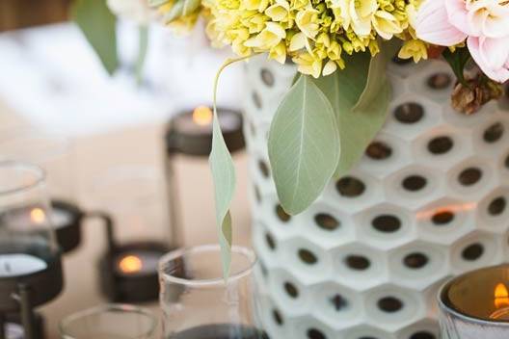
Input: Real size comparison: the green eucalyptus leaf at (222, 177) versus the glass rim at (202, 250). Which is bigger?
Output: green eucalyptus leaf
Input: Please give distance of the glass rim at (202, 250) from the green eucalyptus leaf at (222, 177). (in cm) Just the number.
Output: 12.2
